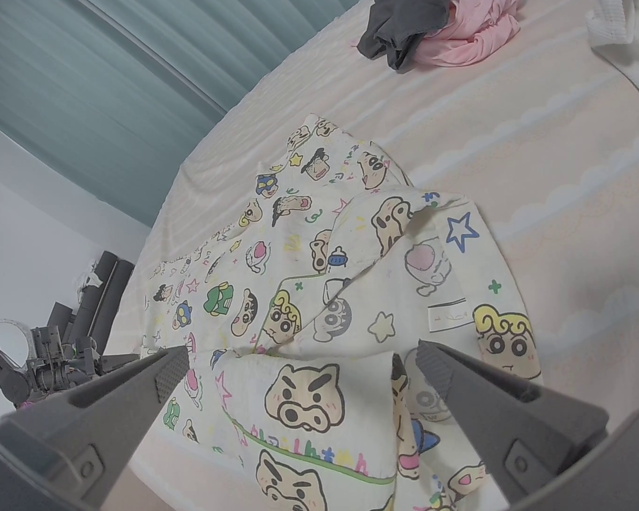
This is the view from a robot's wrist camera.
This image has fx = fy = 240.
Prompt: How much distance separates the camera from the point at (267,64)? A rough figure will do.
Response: about 118 centimeters

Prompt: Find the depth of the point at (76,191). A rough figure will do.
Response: about 159 centimeters

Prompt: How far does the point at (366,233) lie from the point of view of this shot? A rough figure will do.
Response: about 20 centimeters

